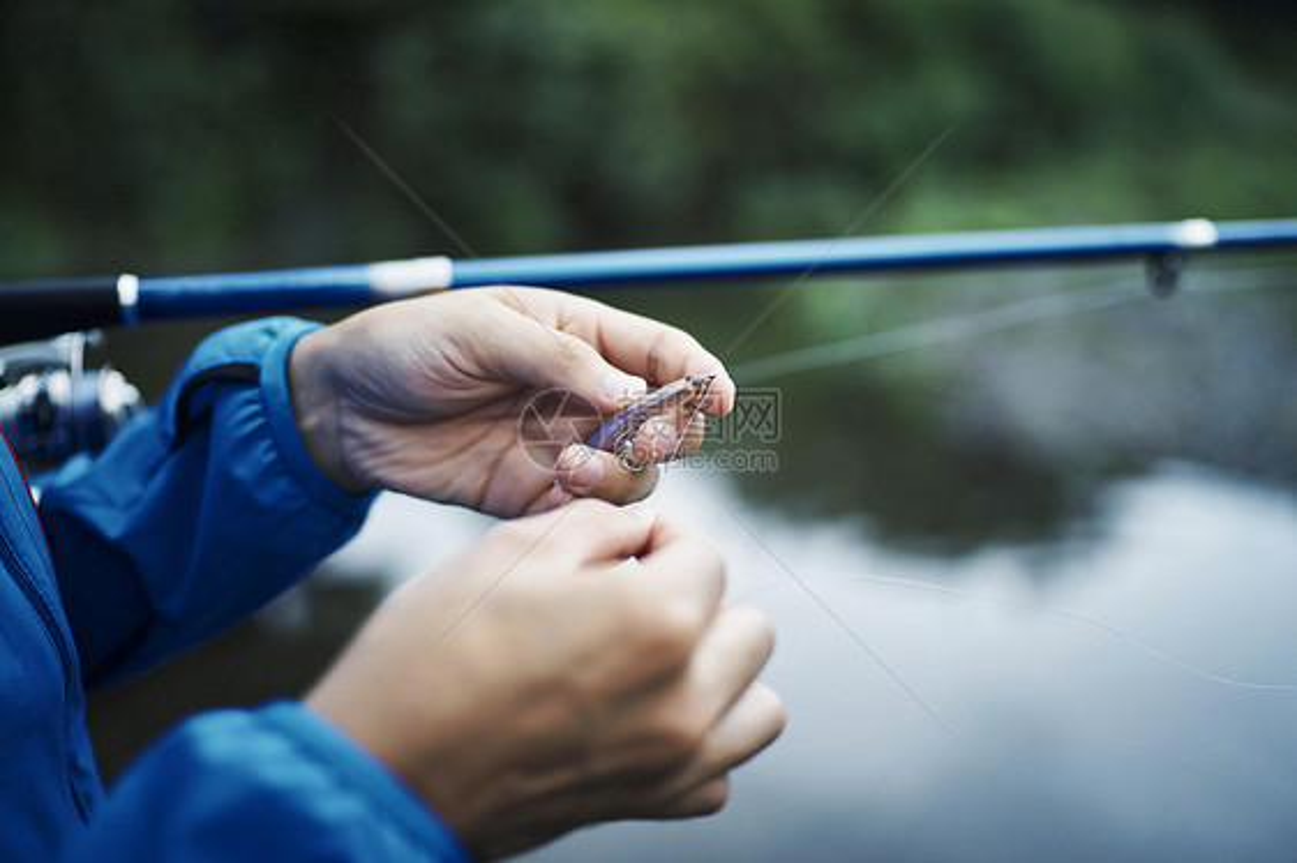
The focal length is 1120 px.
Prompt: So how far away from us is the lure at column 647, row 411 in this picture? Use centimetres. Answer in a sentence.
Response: I'd say 54.7 centimetres.

